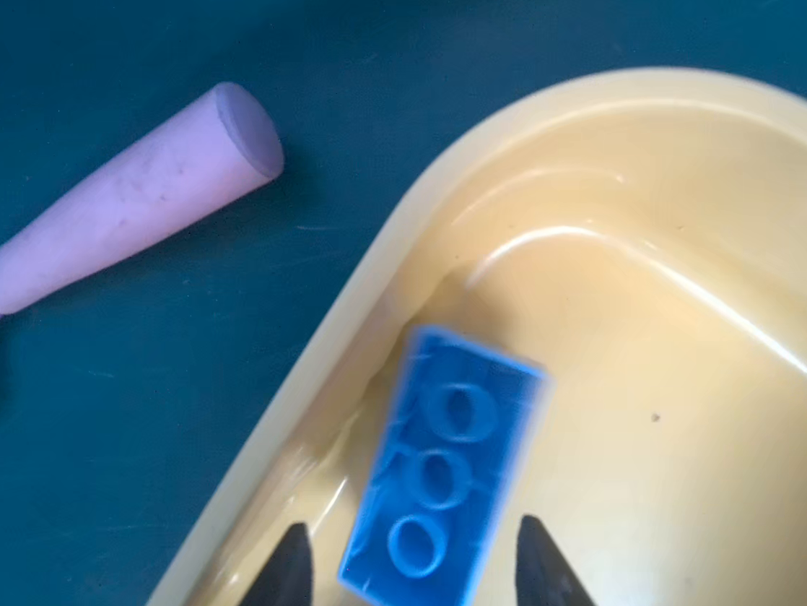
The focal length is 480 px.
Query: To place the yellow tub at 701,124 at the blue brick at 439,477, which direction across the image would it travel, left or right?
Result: Left
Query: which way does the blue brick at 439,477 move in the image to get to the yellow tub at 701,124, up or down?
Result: Up
